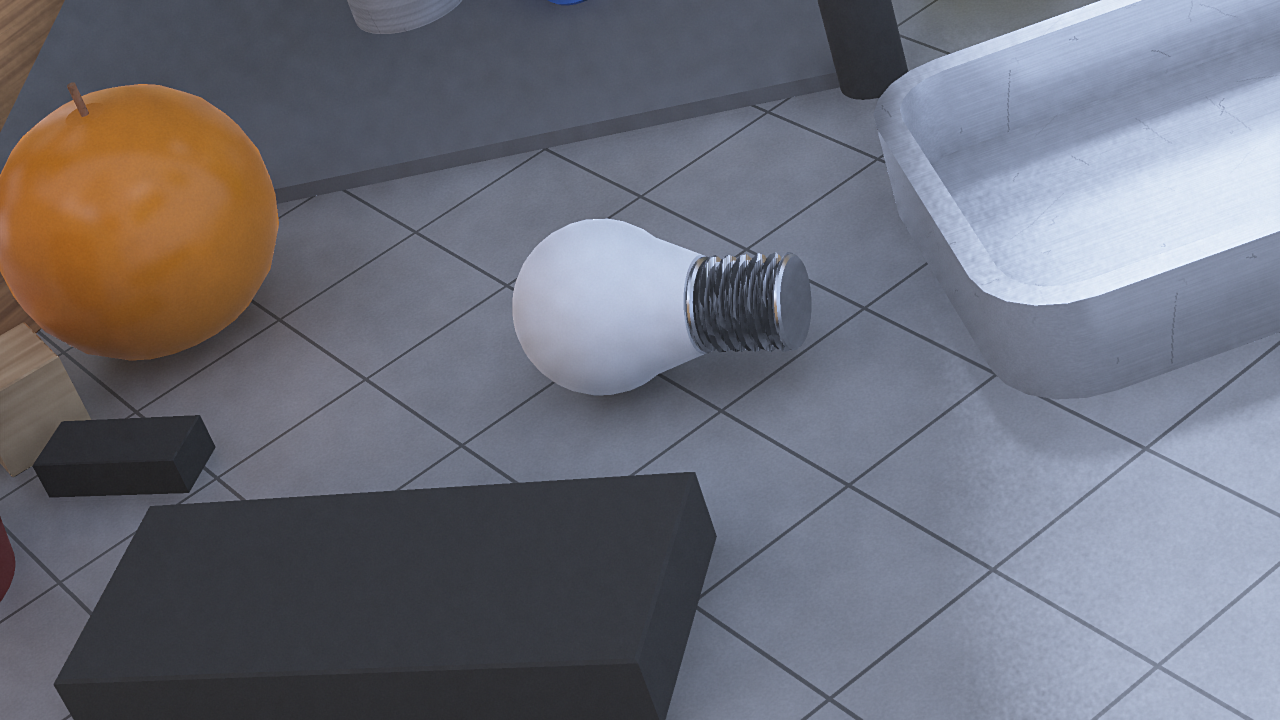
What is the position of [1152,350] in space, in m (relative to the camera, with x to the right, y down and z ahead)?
(0.126, -0.002, 0.599)

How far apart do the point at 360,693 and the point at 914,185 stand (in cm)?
20.1

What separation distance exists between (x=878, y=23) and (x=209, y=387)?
0.740 feet

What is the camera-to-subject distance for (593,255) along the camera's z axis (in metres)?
0.63

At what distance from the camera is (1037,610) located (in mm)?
551

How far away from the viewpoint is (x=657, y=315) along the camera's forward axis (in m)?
0.63

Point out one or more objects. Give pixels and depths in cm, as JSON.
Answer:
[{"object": "box", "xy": [402, 606], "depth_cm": 57.6}, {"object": "bulb", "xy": [648, 305], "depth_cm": 62.8}]

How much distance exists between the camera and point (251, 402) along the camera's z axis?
704 millimetres

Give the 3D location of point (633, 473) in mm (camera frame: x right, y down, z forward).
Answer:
(-2, 29, 630)

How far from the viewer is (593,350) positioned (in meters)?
0.63

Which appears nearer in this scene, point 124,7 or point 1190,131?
point 1190,131

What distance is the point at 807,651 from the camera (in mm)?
561

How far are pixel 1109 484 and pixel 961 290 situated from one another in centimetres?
7.3

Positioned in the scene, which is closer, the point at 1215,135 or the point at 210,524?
the point at 210,524

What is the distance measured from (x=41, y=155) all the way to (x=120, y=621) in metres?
0.16

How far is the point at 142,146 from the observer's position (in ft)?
2.27

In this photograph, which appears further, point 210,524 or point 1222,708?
point 210,524

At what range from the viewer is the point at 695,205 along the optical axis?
2.370 ft
